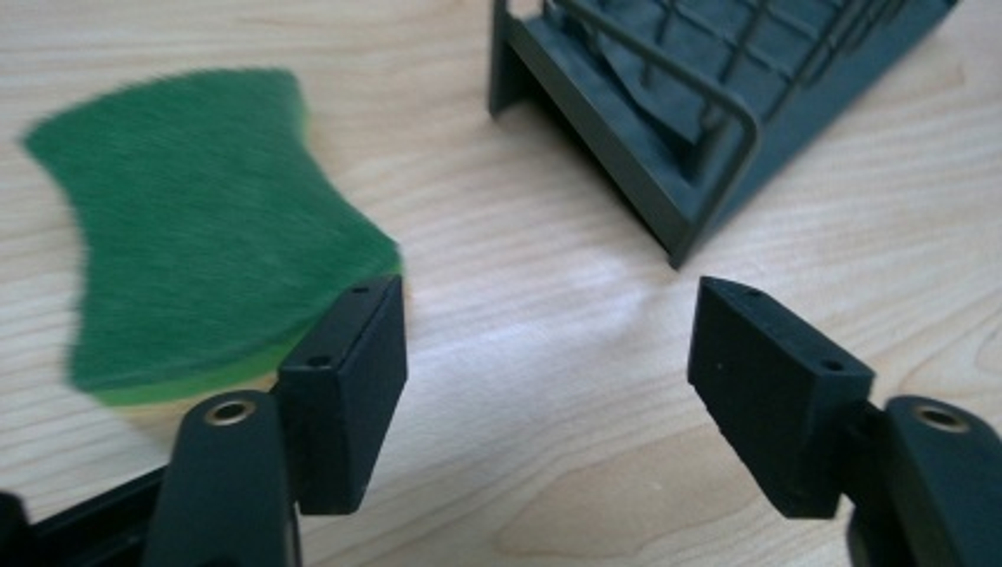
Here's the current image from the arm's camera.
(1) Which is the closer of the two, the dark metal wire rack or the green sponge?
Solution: green sponge
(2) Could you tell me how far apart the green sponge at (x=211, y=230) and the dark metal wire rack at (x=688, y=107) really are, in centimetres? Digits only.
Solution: 14.6
